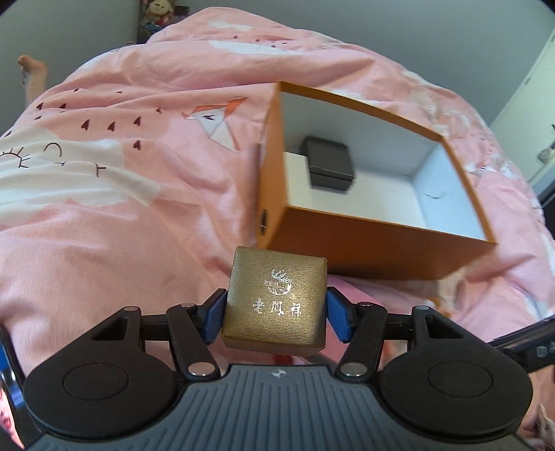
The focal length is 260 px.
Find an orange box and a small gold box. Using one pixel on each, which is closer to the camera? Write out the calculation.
Orange box: at (409, 218), depth ≈ 39.4 cm
Small gold box: at (276, 296), depth ≈ 13.3 cm
Compare the depths: 13.3 < 39.4
Closer: small gold box
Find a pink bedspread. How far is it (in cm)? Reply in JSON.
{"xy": [128, 198], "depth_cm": 20.8}
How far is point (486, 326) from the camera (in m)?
0.270
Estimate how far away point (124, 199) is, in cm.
20.1
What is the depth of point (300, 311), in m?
0.129
